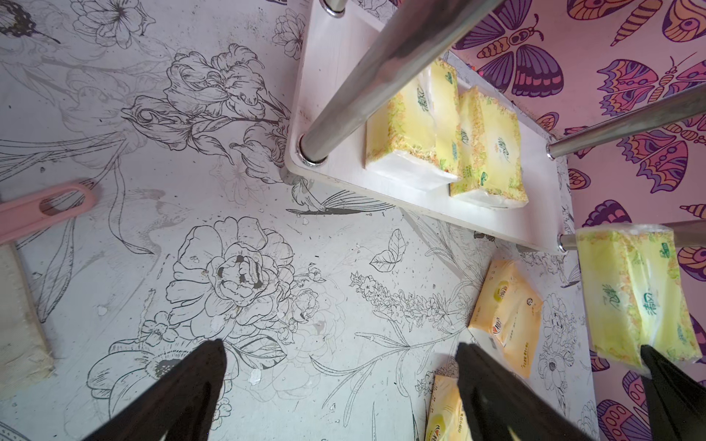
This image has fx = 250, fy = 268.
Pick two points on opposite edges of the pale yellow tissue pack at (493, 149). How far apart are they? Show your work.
True size: about 12.9 cm
Edges: (487, 207), (499, 102)
Apparent size = sqrt((499 - 487)^2 + (207 - 102)^2) = 106 px
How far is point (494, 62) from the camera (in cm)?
50.6
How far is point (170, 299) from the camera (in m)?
0.201
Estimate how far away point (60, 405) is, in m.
0.163
